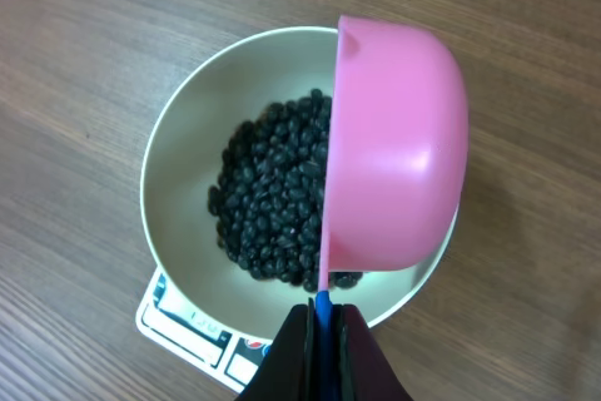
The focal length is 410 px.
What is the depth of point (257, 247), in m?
0.256
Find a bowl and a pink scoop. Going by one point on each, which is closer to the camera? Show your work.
Bowl: at (276, 64), depth ~ 24.3 cm
Pink scoop: at (398, 119), depth ~ 8.9 cm
Comparison: 8.9 < 24.3
Answer: pink scoop
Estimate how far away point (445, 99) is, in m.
0.093
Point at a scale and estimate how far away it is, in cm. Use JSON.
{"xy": [226, 356], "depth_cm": 27.8}
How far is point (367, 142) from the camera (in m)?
0.087
